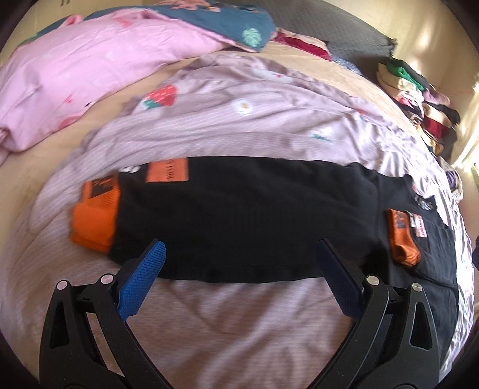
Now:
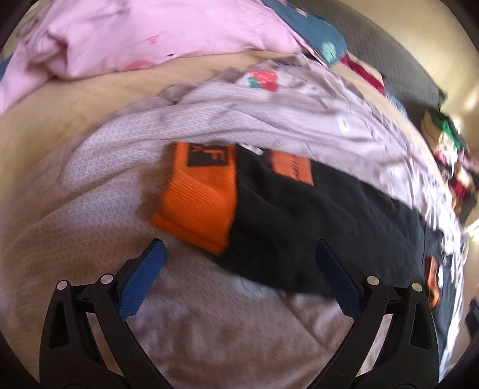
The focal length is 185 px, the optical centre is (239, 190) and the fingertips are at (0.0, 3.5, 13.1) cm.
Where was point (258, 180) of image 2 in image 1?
[136, 193]
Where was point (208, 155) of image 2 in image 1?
[102, 186]
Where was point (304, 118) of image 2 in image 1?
[188, 121]
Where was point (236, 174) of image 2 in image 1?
[119, 193]
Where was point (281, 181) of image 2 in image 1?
[151, 188]
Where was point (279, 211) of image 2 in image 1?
[149, 213]
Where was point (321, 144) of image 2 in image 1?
[210, 137]
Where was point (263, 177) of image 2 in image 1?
[137, 189]
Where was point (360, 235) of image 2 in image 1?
[246, 215]
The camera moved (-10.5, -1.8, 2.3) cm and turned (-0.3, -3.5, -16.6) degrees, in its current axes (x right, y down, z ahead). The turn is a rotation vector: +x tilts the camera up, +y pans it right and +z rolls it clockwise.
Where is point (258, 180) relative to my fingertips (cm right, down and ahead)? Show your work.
Match in image 1: (136, 193)
Lens distortion: too large to triangulate
Depth ≈ 14.6 cm
Right of the camera = (x - centre x) × depth / focal length = (258 - 239) × 14.6 / 185 = 1.5 cm
Down from the camera = (y - centre y) × depth / focal length = (180 - 190) × 14.6 / 185 = -0.8 cm
Offset = (right, down, depth) - fingertips = (1.5, -0.8, 14.6) - (0.0, 3.5, 13.1) = (1.5, -4.3, 1.5) cm
Would the fingertips close on that exact spot? no
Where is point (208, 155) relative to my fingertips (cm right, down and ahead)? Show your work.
Match in image 1: (102, 186)
Lens distortion: too large to triangulate
Depth ≈ 14.5 cm
Right of the camera = (x - centre x) × depth / focal length = (208 - 239) × 14.5 / 185 = -2.4 cm
Down from the camera = (y - centre y) × depth / focal length = (155 - 190) × 14.5 / 185 = -2.7 cm
Offset = (right, down, depth) - fingertips = (-2.4, -2.7, 14.5) - (0.0, 3.5, 13.1) = (-2.4, -6.2, 1.4) cm
Would the fingertips close on that exact spot? no
